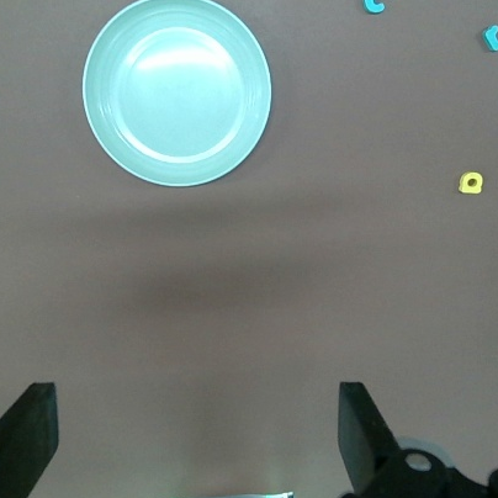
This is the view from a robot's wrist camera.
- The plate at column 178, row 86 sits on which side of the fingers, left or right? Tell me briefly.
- Hmm, left.
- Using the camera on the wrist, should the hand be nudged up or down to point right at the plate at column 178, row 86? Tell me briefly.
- Up, as the camera sees it.
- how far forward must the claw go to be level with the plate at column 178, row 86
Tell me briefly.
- 0.368 metres in the pointing direction.
